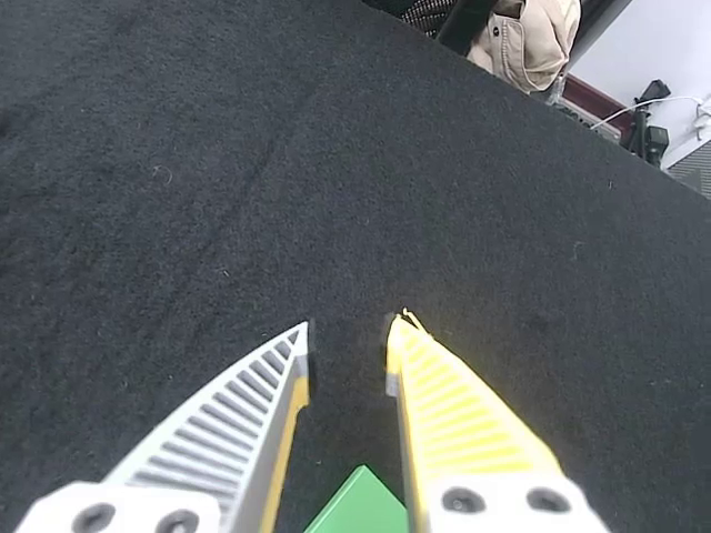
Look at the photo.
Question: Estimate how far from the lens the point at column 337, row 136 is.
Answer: 10.7 in

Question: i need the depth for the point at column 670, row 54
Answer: 47.2 in

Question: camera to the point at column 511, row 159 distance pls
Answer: 12.1 in

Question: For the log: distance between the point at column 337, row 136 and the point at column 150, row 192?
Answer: 4.0 in

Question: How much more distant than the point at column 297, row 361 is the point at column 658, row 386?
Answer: 5.7 in

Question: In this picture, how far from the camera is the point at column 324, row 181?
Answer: 10.0 in

